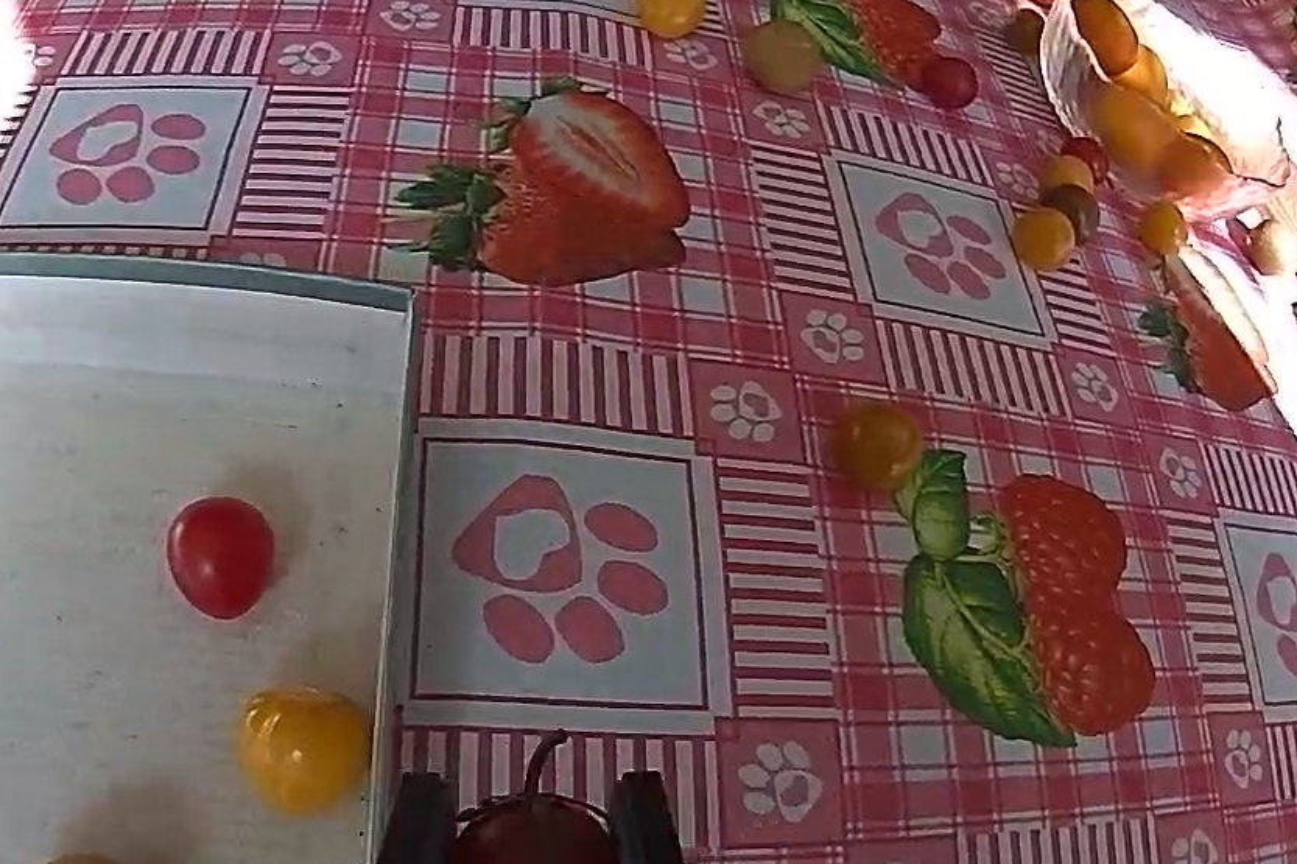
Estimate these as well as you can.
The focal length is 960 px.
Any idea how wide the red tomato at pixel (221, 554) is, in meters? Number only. 0.022
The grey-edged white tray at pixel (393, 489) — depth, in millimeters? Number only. 209
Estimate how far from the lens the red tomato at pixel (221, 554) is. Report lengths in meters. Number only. 0.181
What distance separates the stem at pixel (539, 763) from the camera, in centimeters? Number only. 19.2
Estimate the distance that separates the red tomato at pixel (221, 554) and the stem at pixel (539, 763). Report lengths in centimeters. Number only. 7.6
